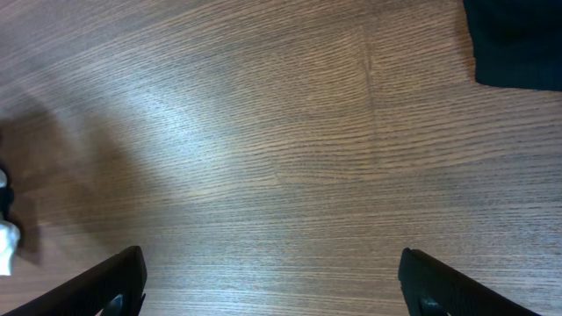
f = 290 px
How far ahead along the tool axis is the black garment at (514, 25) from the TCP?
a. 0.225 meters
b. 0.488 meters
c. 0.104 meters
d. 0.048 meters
c.

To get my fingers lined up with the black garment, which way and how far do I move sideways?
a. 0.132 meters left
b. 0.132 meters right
b.

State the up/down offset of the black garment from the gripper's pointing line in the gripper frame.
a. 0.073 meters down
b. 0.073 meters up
b.

